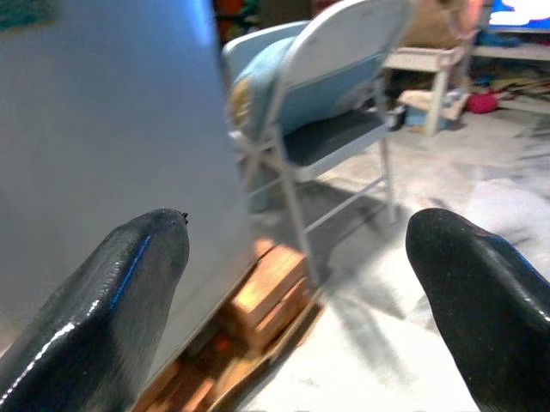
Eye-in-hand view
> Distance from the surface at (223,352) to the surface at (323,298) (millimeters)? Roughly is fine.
The vector from the surface at (323,298) to the surface at (223,352) has a length of 319 millimeters.
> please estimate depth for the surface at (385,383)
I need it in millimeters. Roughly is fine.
The surface at (385,383) is at a depth of 825 millimeters.
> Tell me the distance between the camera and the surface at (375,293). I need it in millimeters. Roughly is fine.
The camera's distance to the surface at (375,293) comes out to 1019 millimeters.
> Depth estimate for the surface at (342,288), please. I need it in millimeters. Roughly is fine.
The estimated depth of the surface at (342,288) from the camera is 1043 millimeters.
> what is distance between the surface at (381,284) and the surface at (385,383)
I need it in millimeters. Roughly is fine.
The surface at (385,383) lies at a distance from the surface at (381,284) of about 291 millimeters.
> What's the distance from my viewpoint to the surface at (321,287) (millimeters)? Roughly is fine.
Measured from the camera, the surface at (321,287) is 1054 millimeters away.
